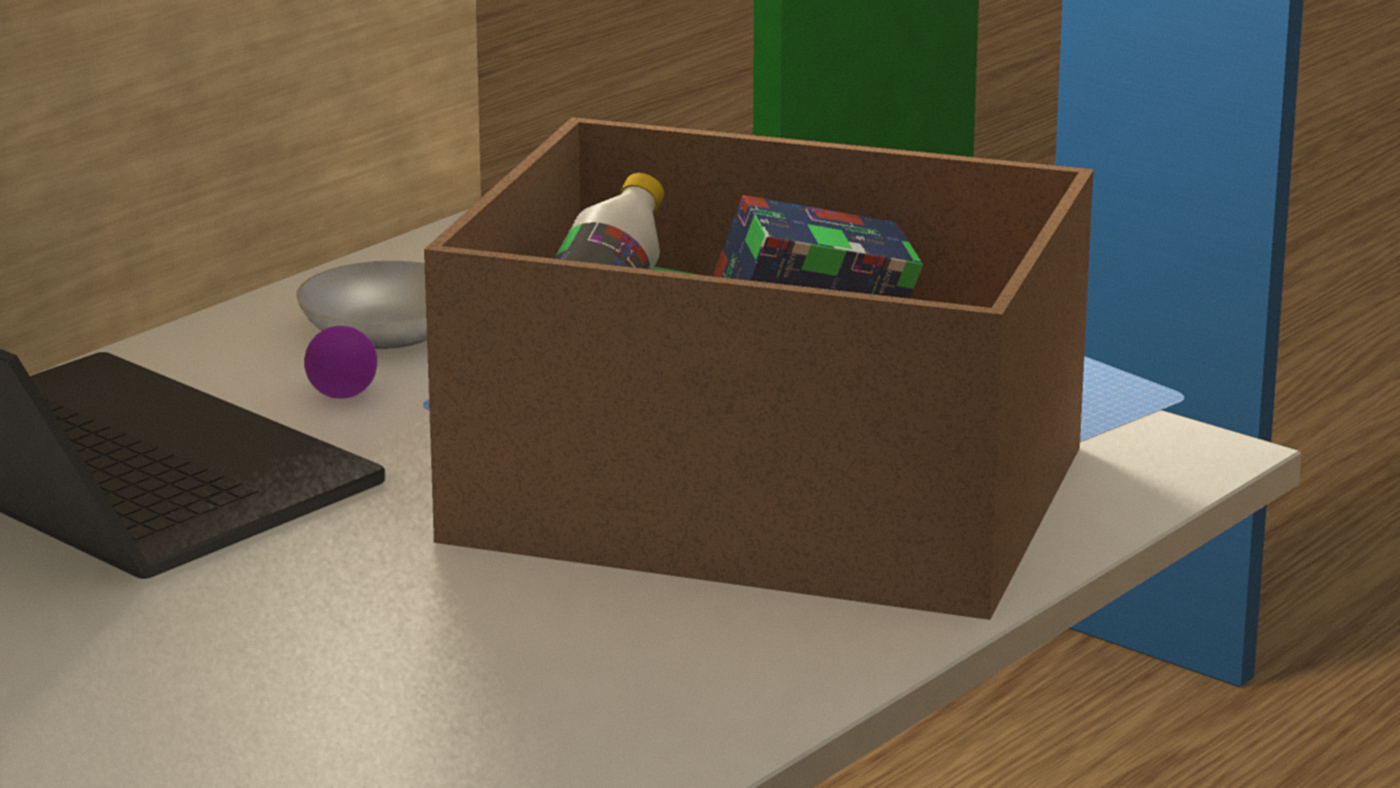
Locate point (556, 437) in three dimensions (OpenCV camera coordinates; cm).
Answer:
(-9.8, 3.0, 228.7)

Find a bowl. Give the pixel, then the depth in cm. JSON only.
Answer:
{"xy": [370, 301], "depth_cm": 275.2}

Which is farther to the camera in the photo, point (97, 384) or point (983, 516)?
point (97, 384)

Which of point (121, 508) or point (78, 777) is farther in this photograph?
point (121, 508)

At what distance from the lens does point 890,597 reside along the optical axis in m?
2.25

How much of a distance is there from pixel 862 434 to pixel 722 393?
99 millimetres

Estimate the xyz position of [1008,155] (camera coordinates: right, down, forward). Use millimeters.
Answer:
(544, -420, 5893)

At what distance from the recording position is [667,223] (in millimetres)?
2526

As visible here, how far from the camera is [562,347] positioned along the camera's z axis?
7.414 ft

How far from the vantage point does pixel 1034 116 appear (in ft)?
20.00

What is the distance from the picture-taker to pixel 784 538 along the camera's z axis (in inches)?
89.09

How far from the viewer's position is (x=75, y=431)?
98.36 inches

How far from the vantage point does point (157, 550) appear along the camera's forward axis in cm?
231.1

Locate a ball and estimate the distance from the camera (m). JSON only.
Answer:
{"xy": [340, 362], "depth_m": 2.555}

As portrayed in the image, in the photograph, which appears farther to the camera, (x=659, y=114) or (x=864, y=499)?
(x=659, y=114)

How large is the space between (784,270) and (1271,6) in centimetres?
151.7

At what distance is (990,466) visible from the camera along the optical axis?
7.205ft

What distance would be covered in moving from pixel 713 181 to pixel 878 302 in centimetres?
35.7

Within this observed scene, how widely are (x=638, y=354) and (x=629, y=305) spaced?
0.04m
